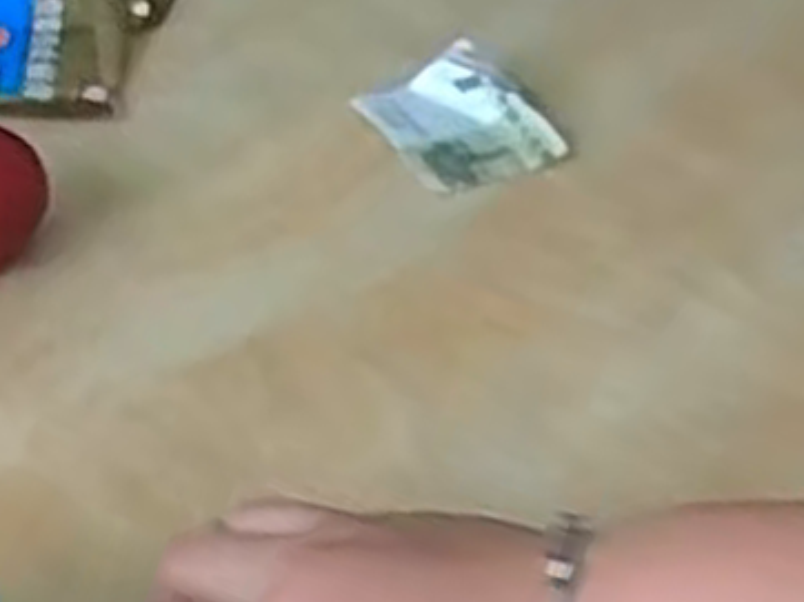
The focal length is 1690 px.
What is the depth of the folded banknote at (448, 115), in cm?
66.0
